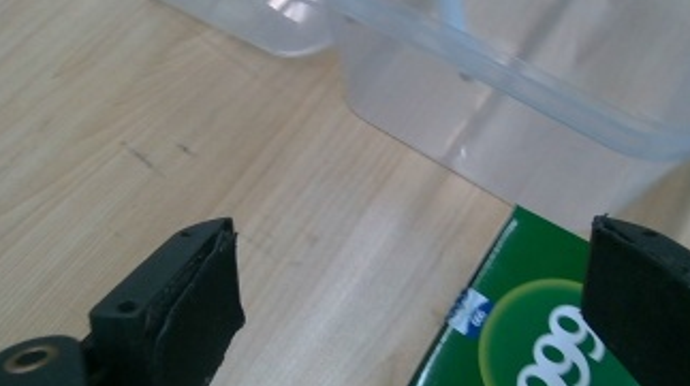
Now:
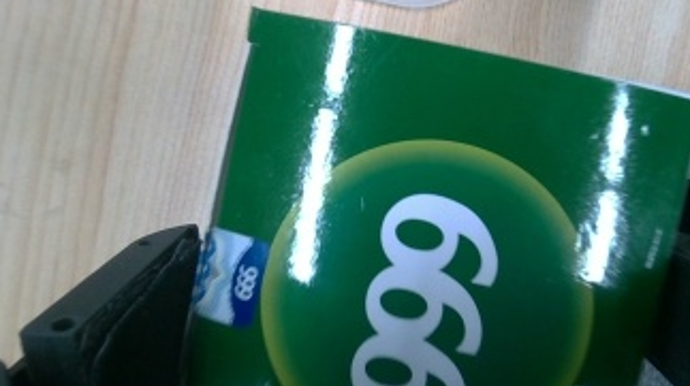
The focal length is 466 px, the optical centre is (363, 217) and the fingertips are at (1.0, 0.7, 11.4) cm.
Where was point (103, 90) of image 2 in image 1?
[355, 207]
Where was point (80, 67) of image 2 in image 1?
[347, 191]
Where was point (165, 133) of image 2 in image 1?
[382, 244]
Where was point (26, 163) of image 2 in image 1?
[292, 230]
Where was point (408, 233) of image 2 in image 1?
[562, 321]
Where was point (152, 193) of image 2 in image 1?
[361, 273]
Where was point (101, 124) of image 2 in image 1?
[346, 225]
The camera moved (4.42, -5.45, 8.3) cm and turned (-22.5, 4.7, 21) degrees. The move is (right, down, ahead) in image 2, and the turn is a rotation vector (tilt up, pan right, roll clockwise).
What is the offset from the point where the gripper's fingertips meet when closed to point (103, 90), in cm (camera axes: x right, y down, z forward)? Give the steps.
Same point in image 1: (355, 207)
Lens distortion: small
Without the rotation = (355, 207) rotated by (22.5, -4.7, -21) degrees = (276, 28)
Disparity in x = 276 - 103 = 173 px
Pixels from centre = 276 - 363 = -87 px
Depth = (focal length * move right - pixels from centre * move ahead) / disparity = (466 * 4.42 - (-87) * 8.3) / 173 = (2059.72 - (-722.1)) / 173 = 2781.82 / 173 = 16.1 cm
Right of the camera ≈ -9.1 cm
Down from the camera ≈ -4.5 cm
Offset = (right, down, depth) - fingertips = (-9.1, -4.5, 16.1) - (1.0, 0.7, 11.4) = (-10.1, -5.2, 4.7) cm
Between the fingers? no
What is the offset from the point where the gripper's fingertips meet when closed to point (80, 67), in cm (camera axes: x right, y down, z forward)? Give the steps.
Same point in image 1: (347, 191)
Lens distortion: small
Without the rotation = (347, 191) rotated by (22.5, -4.7, -21) degrees = (260, 13)
Disparity in x = 260 - 80 = 180 px
Pixels from centre = 260 - 363 = -103 px
Depth = (focal length * move right - pixels from centre * move ahead) / disparity = (466 * 4.42 - (-103) * 8.3) / 180 = (2059.72 - (-854.9)) / 180 = 2914.62 / 180 = 16.2 cm
Right of the camera ≈ -10.0 cm
Down from the camera ≈ -5.3 cm
Offset = (right, down, depth) - fingertips = (-10.0, -5.3, 16.2) - (1.0, 0.7, 11.4) = (-11.0, -6.0, 4.8) cm
Between the fingers? no
